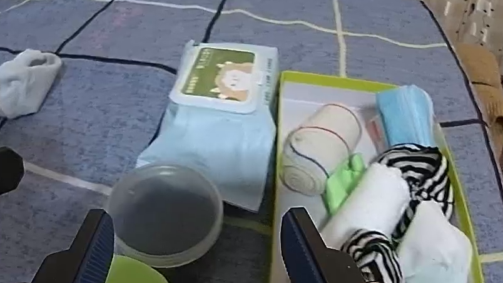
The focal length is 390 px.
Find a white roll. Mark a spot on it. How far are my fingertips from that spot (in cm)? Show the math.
Where the fingertips would meet: at (197, 223), depth ≈ 12.9 cm
White roll: at (326, 139), depth ≈ 27.6 cm
Ahead = object depth − fingertip depth = 27.6 − 12.9 = 14.7 cm
Right of the fingertips ≈ 9.7 cm
Down from the fingertips ≈ -2.0 cm
Total distance = √(ahead² + right² + down²) = √(14.7² + 9.7² + (-2.0)²) = 17.7 cm
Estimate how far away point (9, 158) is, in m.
0.145
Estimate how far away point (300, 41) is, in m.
0.459
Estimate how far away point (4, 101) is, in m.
0.348
